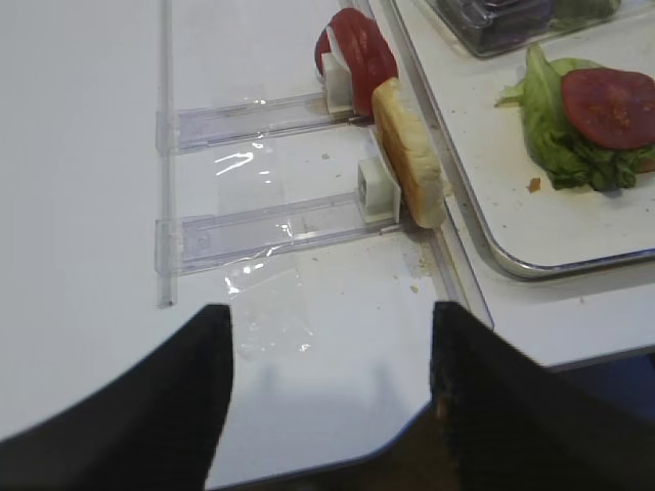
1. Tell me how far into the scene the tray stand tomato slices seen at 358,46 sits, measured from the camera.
33.6 centimeters
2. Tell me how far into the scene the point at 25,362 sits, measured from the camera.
28.6 centimeters
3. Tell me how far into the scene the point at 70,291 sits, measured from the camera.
30.9 centimeters
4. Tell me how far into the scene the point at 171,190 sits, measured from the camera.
34.9 centimeters
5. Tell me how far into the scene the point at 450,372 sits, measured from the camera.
10.3 centimeters
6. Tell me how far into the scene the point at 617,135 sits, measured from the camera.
31.3 centimeters
